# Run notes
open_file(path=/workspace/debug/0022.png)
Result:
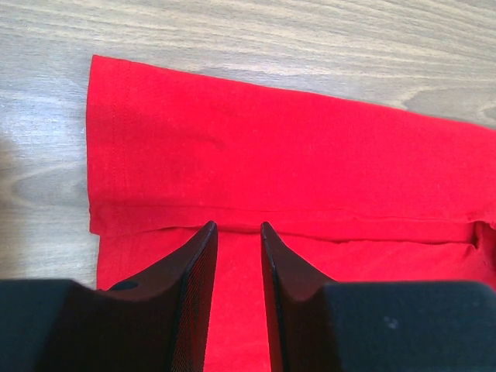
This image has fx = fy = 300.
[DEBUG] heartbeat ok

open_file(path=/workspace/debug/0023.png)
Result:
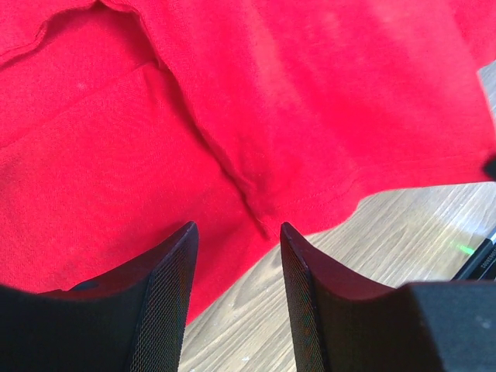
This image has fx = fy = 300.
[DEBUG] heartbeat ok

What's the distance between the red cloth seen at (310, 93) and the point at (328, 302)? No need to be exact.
about 0.12 metres
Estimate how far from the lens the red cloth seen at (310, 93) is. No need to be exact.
about 0.16 metres
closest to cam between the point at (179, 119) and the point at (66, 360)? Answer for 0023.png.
the point at (66, 360)
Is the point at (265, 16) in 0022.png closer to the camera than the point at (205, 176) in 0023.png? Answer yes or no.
no
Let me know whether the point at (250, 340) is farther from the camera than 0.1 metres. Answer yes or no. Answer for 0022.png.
yes
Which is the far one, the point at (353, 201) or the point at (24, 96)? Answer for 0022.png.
the point at (353, 201)
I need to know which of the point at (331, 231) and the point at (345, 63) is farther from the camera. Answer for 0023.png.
the point at (331, 231)
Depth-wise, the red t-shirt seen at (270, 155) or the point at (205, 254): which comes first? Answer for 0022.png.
the point at (205, 254)
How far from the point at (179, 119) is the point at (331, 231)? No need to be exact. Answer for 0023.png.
about 0.13 metres
